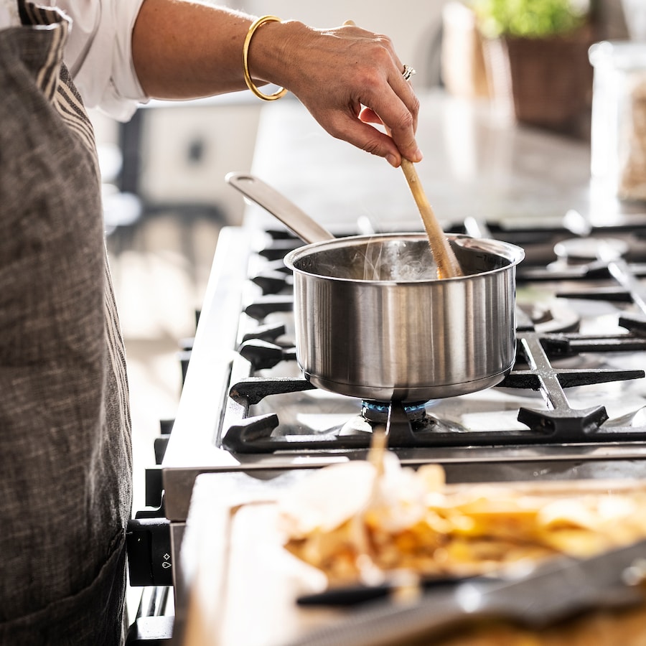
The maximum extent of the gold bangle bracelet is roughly 7 cm.
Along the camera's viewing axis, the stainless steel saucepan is 96 cm out.
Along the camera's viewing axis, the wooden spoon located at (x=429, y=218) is 104 cm out.
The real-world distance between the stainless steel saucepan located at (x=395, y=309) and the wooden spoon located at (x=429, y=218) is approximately 11 cm.
